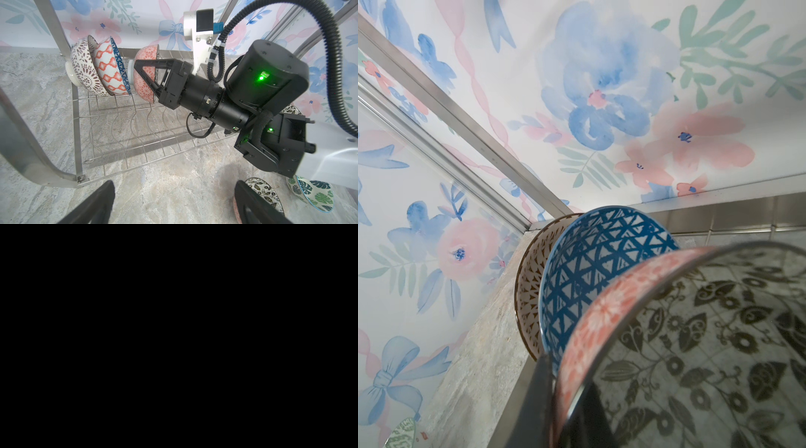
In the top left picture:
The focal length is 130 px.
**Question:** Could you tell me how far to the left or right the brown dotted bowl near [85, 65] is from the fingers, in millimetres?
**Answer:** left by 153 mm

**Question:** Approach-axis distance from fingertips to the pink bowl near [144, 58], please. In millimetres, please.
**Answer:** about 189 mm

**Question:** Which side of the fingers is the pink bowl near [144, 58] on, and how far over, in millimetres?
**Answer:** left by 55 mm

**Question:** Project the fingertip-to-brown dotted bowl near [85, 65] vector onto the approach axis: how long is it, in millimetres?
**Answer:** about 168 mm

